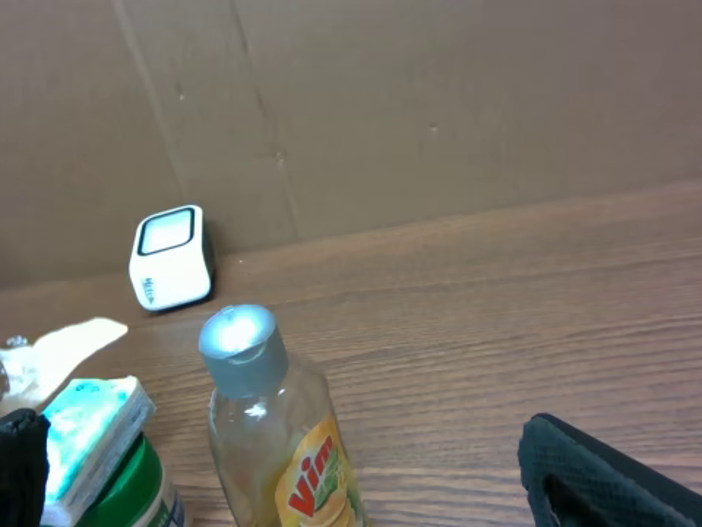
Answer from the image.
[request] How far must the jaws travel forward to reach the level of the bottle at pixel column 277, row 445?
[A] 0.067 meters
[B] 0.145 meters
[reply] A
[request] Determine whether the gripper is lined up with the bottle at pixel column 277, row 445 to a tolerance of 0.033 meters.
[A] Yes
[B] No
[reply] B
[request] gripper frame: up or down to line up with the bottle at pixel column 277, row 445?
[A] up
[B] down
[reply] B
